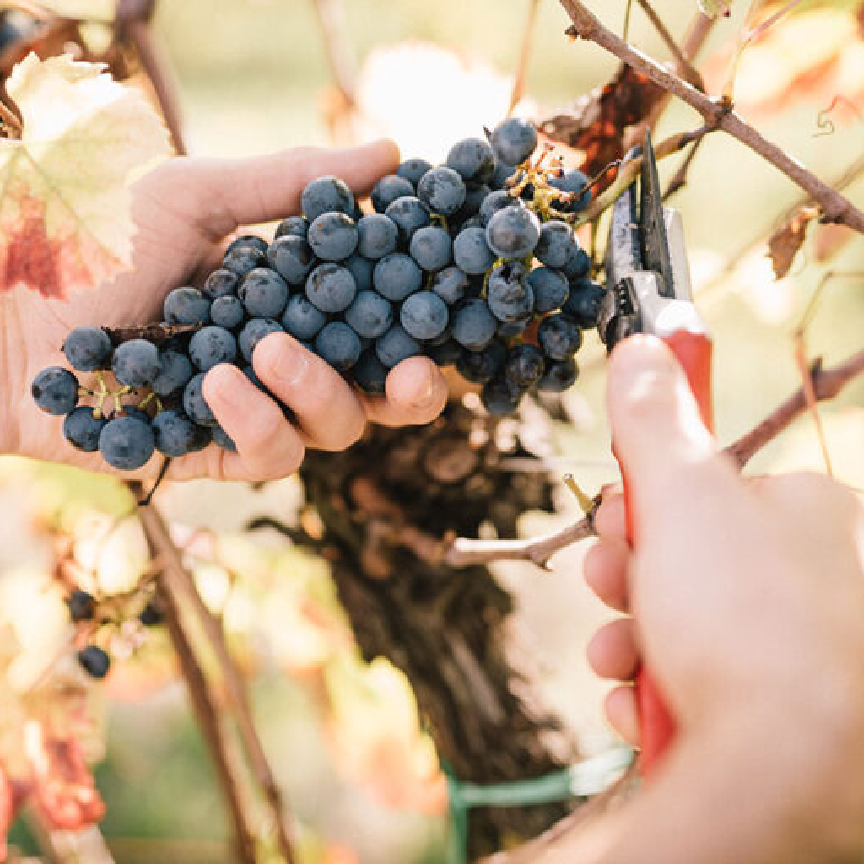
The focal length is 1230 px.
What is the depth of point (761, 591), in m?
0.275
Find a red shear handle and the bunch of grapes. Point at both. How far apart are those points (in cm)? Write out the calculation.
Red shear handle: at (645, 685), depth: about 33.2 cm
Bunch of grapes: at (356, 301), depth: about 37.2 cm
Offset across the image: about 13.2 cm
Depth offset = 37.2 - 33.2 = 4.0 cm
Total distance = sqrt(offset across the image^2 + depth offset^2) = sqrt(13.2^2 + 4.0^2) = 13.8 cm
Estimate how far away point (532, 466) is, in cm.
49.4
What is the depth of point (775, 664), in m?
0.270
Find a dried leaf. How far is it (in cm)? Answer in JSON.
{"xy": [39, 181], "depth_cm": 33.9}
